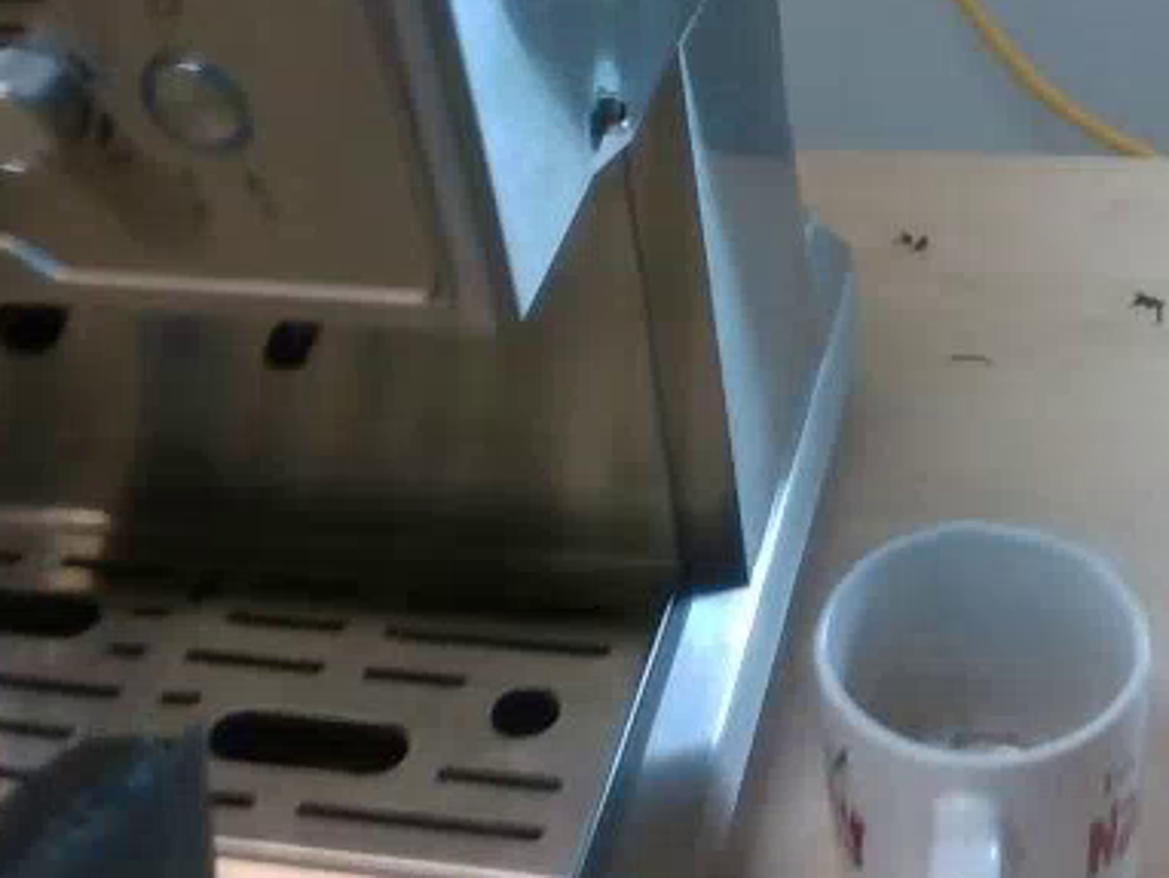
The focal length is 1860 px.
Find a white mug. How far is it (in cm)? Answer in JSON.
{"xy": [980, 692], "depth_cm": 50.9}
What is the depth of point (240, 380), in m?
0.533
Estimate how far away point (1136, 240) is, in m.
0.743
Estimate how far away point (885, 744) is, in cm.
43.8
